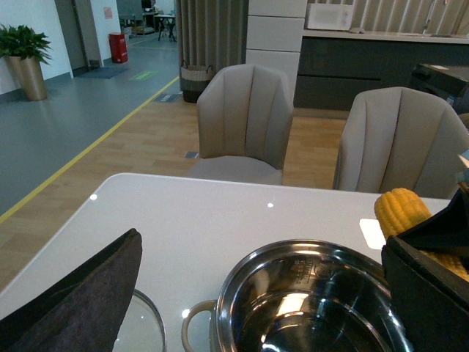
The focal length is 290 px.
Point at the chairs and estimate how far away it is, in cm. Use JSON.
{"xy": [245, 116], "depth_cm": 149.9}
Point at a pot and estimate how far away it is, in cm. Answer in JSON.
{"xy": [308, 268], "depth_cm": 39.8}
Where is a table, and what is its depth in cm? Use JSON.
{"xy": [205, 219], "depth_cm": 67.5}
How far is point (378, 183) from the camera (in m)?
1.194
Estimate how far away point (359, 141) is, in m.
1.098
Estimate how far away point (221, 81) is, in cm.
143.3
